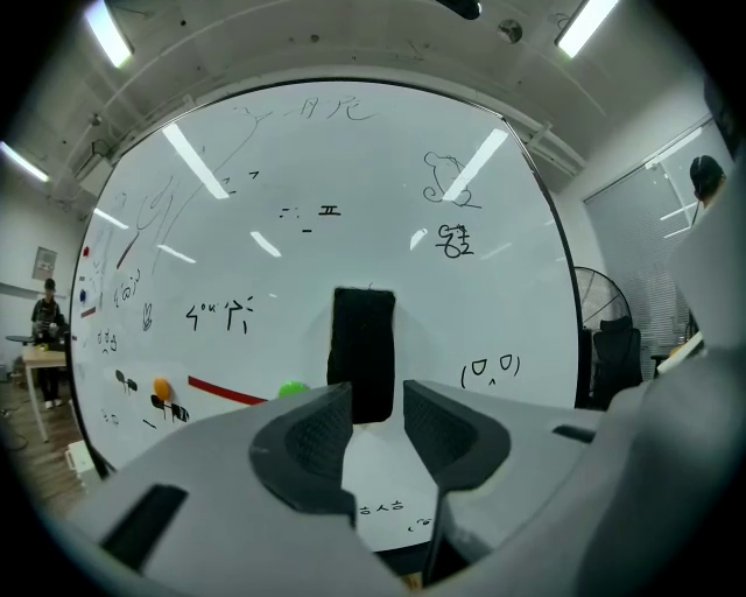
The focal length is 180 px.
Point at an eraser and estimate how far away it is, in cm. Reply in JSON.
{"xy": [364, 351], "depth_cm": 13.0}
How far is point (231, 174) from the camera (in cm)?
17.3
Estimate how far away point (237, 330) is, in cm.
15.0
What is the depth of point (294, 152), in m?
0.188
